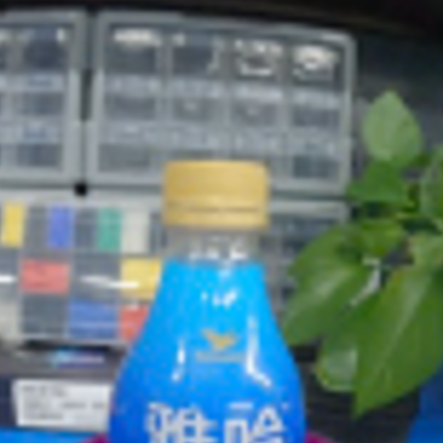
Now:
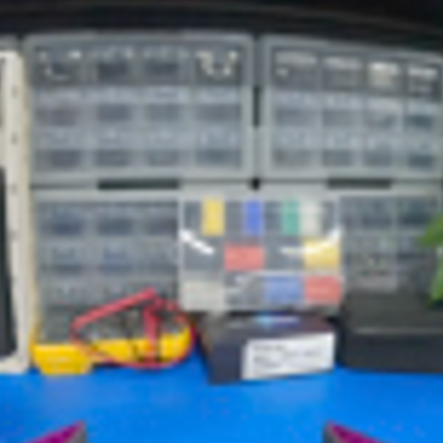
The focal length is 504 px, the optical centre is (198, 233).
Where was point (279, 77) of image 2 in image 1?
[113, 59]
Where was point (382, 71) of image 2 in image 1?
[258, 53]
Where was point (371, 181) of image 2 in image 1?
hidden
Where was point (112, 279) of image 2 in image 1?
out of view
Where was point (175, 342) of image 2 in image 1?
out of view
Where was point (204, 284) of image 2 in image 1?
out of view
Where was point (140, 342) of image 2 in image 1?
out of view
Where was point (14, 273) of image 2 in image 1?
out of view
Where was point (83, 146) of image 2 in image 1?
out of view
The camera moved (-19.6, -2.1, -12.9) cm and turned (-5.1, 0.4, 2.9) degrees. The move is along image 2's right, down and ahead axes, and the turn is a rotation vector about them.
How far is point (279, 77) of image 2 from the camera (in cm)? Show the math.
Match in image 1: (113, 59)
Lens distortion: too large to triangulate
Depth ≈ 59.3 cm
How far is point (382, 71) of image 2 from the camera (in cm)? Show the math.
Match in image 1: (258, 53)
Lens distortion: too large to triangulate
Depth ≈ 60.9 cm
